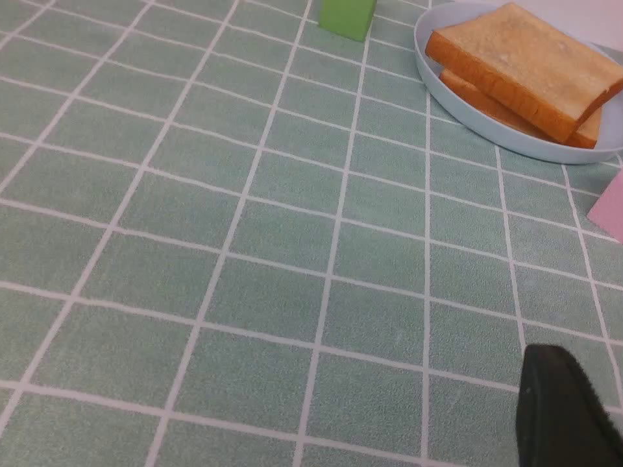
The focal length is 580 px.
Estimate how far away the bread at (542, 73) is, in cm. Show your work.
True size: about 11.0 cm
Edge pixels: (465, 22), (596, 109)
Apparent size = sqrt((596 - 465)^2 + (109 - 22)^2) = 157 px
Distance from the camera = focal length * true size / apparent size = 580 * 11.0 / 157 = 40.6 cm
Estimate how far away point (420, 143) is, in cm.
36.5
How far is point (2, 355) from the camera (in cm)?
20.5
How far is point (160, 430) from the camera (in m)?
0.20
